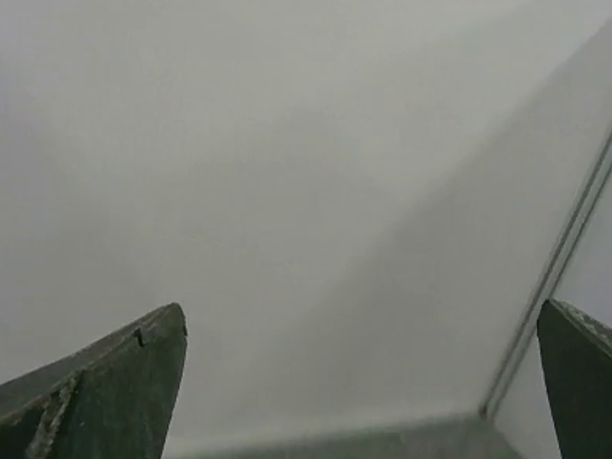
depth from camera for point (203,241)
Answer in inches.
Roughly 29.7 in.
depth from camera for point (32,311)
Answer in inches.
Roughly 27.7 in.
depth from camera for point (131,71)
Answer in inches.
Roughly 24.9 in.
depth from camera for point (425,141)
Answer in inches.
Roughly 32.6 in.
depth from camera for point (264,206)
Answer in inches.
Roughly 30.2 in.
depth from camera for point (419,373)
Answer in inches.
Roughly 41.1 in.
